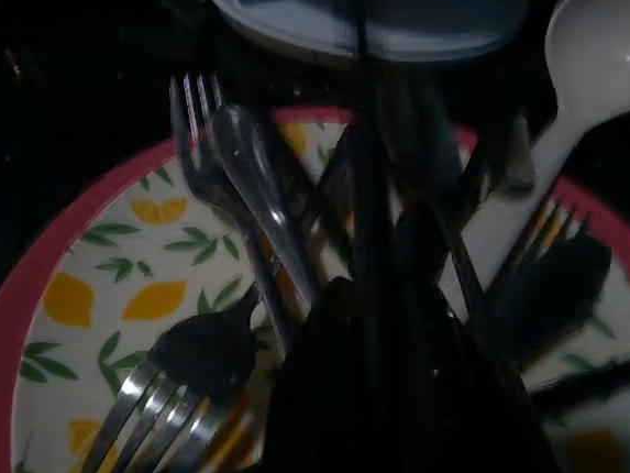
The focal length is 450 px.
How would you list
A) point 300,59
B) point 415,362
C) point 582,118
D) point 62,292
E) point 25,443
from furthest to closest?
point 300,59, point 582,118, point 62,292, point 25,443, point 415,362

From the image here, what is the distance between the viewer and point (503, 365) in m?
0.082

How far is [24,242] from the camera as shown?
16.2 cm

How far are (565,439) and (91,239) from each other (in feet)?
0.483

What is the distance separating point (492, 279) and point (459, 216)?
0.022 metres

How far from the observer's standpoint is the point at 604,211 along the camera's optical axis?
0.163 meters

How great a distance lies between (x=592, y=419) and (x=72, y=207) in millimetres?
168

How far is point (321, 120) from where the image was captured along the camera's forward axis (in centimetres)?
18.7

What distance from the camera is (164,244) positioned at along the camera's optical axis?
151mm

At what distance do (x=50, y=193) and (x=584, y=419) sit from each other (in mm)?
198

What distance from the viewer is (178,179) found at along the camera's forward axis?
0.166 metres

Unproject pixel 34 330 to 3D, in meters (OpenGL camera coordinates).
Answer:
(-0.075, -0.025, -0.124)

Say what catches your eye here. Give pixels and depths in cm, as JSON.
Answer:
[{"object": "cutlery plate", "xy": [77, 296], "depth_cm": 13.3}]

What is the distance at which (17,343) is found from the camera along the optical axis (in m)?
0.121

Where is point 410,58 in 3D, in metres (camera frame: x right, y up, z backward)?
(0.050, 0.092, -0.230)

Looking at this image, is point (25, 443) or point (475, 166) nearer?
point (25, 443)

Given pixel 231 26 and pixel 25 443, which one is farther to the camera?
pixel 231 26

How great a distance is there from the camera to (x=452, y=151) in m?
0.157
